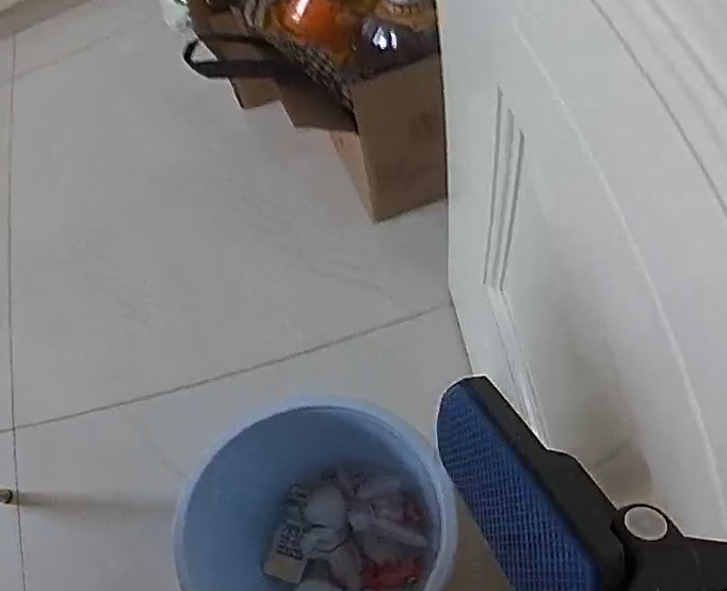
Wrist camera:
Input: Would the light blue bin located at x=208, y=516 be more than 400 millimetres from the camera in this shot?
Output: Yep.
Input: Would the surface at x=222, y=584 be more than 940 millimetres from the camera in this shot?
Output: Nope.
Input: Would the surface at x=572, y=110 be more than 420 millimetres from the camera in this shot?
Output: Nope.
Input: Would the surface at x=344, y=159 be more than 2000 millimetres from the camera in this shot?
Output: Nope.
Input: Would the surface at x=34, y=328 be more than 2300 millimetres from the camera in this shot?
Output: Nope.
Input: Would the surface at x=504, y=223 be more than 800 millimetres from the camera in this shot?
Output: Nope.
